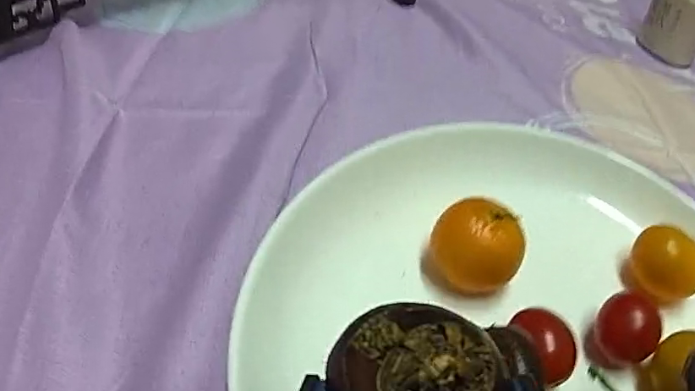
**To pick up the orange fruit at (474,239), how wide is it across, in millimeters? Leave out the unit.**
39

**How far is the lilac fleece cloth at (4,333) from me, looking through this camera, in millimeters? Leave out the unit.**
178

**For the log: distance between the orange fruit at (474,239) and the wrinkled dark fruit at (418,383), in millimeters? Leave out the unit.**
108

**how far apart the lilac fleece cloth at (4,333) and the red tomato at (549,333)
Report lengths in millimeters. Leave out the unit.**
236

**camera to the orange fruit at (474,239) distance pls
Report lengths in millimeters. Leave out the unit.**
207

**Estimate the distance from the camera to the red tomato at (549,333). Report lengths in millimeters. Leave out the unit.**
192

